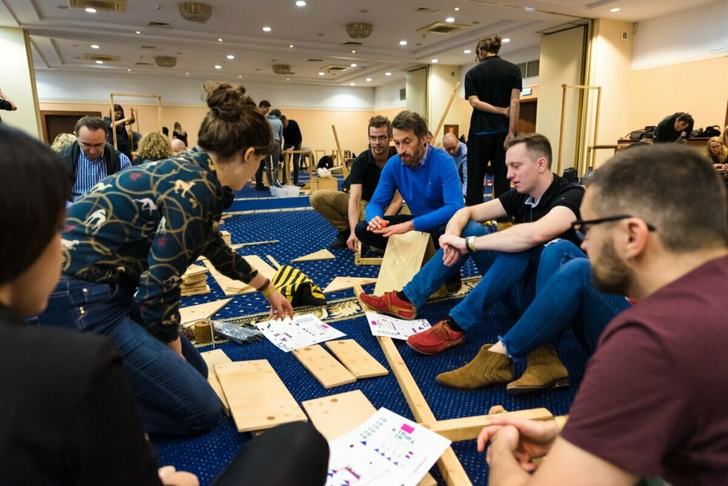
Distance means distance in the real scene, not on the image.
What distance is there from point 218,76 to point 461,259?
15994 millimetres

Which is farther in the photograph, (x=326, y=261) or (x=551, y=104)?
(x=551, y=104)

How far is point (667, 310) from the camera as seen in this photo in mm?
661

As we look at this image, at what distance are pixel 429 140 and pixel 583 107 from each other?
25.4 feet

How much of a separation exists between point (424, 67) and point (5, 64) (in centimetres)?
1012

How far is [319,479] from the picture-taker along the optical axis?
0.91m

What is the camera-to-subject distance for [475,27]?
9.85m

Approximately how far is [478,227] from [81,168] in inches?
114

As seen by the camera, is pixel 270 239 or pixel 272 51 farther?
pixel 272 51

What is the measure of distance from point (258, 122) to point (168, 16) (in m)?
8.84

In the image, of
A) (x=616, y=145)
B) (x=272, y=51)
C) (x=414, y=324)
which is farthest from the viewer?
(x=272, y=51)

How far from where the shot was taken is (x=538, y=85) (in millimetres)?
10820

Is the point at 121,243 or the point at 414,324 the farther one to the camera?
the point at 414,324

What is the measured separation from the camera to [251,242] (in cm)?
459

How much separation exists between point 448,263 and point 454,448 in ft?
3.28

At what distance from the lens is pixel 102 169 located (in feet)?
11.5

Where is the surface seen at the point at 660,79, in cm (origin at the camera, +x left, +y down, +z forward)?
(-568, -312, 898)

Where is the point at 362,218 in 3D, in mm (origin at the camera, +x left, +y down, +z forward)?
(13, -215, 4062)

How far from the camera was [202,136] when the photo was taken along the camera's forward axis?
152 centimetres

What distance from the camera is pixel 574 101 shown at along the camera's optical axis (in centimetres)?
959

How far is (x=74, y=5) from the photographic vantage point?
309 inches

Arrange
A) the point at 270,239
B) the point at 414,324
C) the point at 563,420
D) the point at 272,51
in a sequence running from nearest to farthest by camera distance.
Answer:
the point at 563,420 < the point at 414,324 < the point at 270,239 < the point at 272,51

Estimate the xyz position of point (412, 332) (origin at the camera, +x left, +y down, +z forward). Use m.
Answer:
(-0.25, 0.46, 2.39)
